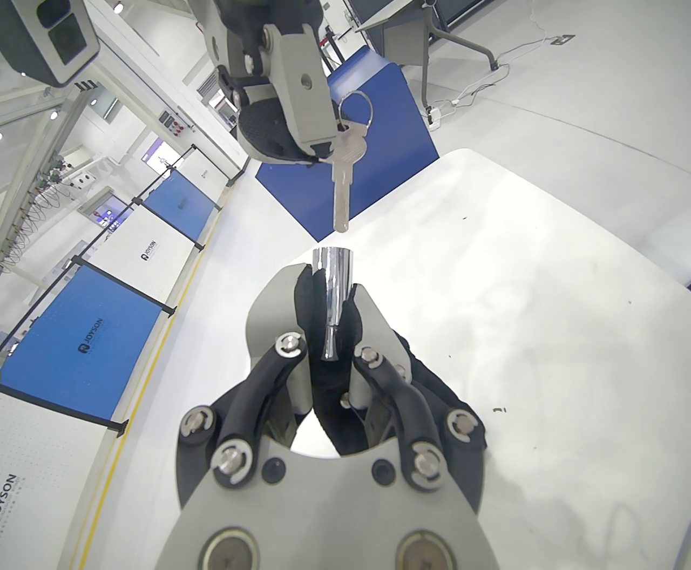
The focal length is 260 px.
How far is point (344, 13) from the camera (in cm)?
429.4
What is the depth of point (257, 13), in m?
0.100
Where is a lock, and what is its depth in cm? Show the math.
Pixel: (332, 286)
Edge pixels: (332, 247), (332, 360)
Size in the image = 360 - 247 = 113 px
Actual size ≈ 5.0 cm
Distance = focal length × actual size / size in the image = 260 × 5.0 / 113 = 11.5 cm
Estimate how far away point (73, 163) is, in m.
4.844
